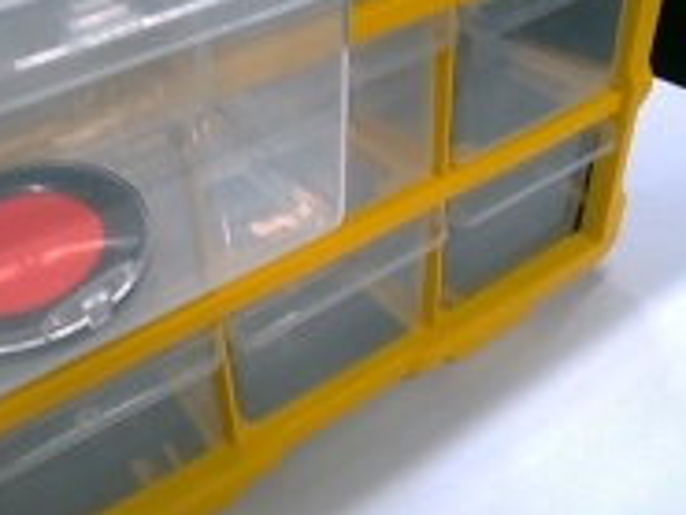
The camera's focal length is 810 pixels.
Could you estimate how far the spot at pixel (669, 461) is from the camera?
(A) 1568 millimetres
(B) 793 millimetres
(C) 3100 millimetres
(D) 401 millimetres
Answer: D
Estimate the camera's range to the spot at pixel (135, 38).
(A) 54 millimetres
(B) 25 millimetres
(C) 118 millimetres
(D) 11 millimetres
Answer: C
What's the distance from my viewpoint to the spot at pixel (576, 413)?
(A) 422 millimetres
(B) 1357 millimetres
(C) 919 millimetres
(D) 623 millimetres
Answer: A
Which is closer to where the photo was taken from, the spot at pixel (176, 513) or the spot at pixel (79, 64)?
(A) the spot at pixel (79, 64)
(B) the spot at pixel (176, 513)
Answer: A
What's the range from the camera to the spot at pixel (161, 309)?
(A) 174 millimetres
(B) 332 millimetres
(C) 634 millimetres
(D) 91 millimetres
Answer: A
I want to know how far the spot at pixel (435, 320) is from the camera.
(A) 246 millimetres
(B) 424 millimetres
Answer: B
